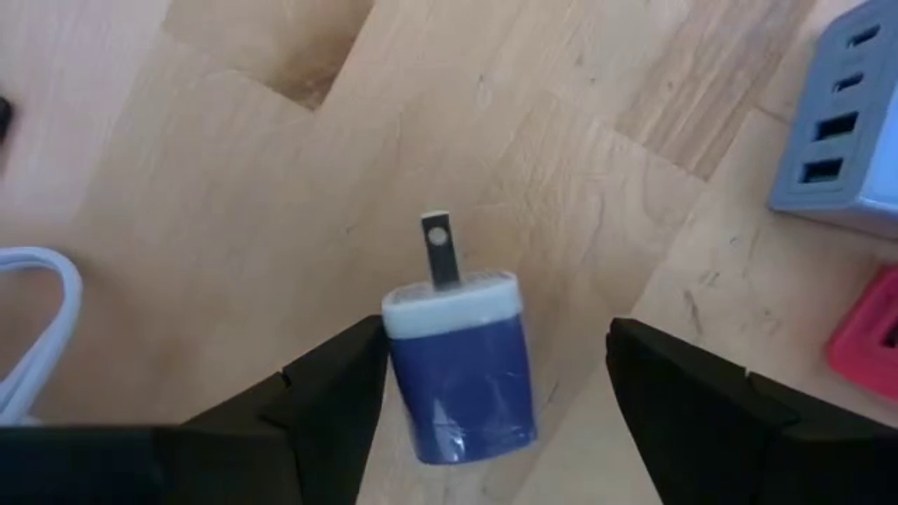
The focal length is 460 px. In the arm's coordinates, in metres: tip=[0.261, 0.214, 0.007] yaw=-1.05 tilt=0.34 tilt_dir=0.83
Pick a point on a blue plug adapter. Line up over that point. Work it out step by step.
Blue plug adapter: pixel (462, 368)
Spot straight below the gripper: (495, 333)
Gap right in the picture ≈ -0.006 m
Gap up in the picture ≈ -0.002 m
Picture right, in the arm's axes = (cos(yaw), sin(yaw)) = (cos(-1.05), sin(-1.05)) = (0.498, -0.867)
Picture up, in the arm's axes = (-sin(yaw), cos(yaw)) = (0.867, 0.498)
Move = gap right × picture right + gap up × picture up = -0.006 × (0.498, -0.867) + (-0.002) × (0.867, 0.498) = (-0.005, 0.004) m
Goal = tip + move = (0.261, 0.214) + (-0.005, 0.004) = (0.256, 0.218) m
Length of the move = √((-0.005)² + 0.004²) = 0.006 m
Lined up before moving (within 0.02 m)? 0.006 < 0.02, so yes
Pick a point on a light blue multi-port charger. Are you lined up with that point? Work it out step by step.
Light blue multi-port charger: pixel (845, 156)
Spot straight below the gripper: (495, 333)
Gap right in the picture ≈ 0.071 m
Gap up in the picture ≈ 0.040 m
Picture right, in the arm's axes = (cos(yaw), sin(yaw)) = (cos(-1.05), sin(-1.05)) = (0.498, -0.867)
Picture up, in the arm's axes = (-sin(yaw), cos(yaw)) = (0.867, 0.498)
Move = gap right × picture right + gap up × picture up = 0.071 × (0.498, -0.867) + 0.040 × (0.867, 0.498) = (0.070, -0.042) m
Goal = tip + move = (0.261, 0.214) + (0.070, -0.042) = (0.331, 0.172) m
Length of the move = √(0.070² + (-0.042)²) = 0.082 m
Lined up (within 0.02 m)? 0.082 ≥ 0.02, so no
